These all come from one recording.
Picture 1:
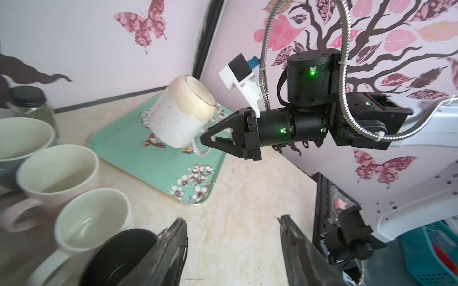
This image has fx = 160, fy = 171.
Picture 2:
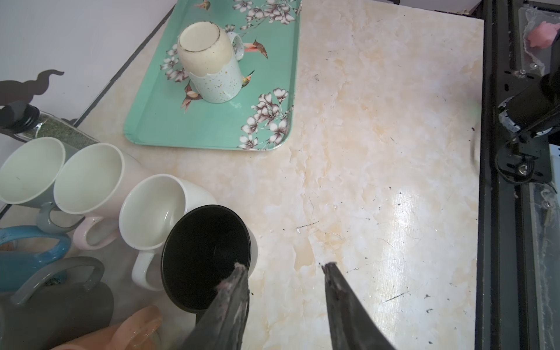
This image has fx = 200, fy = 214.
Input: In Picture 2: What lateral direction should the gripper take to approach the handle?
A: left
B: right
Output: A
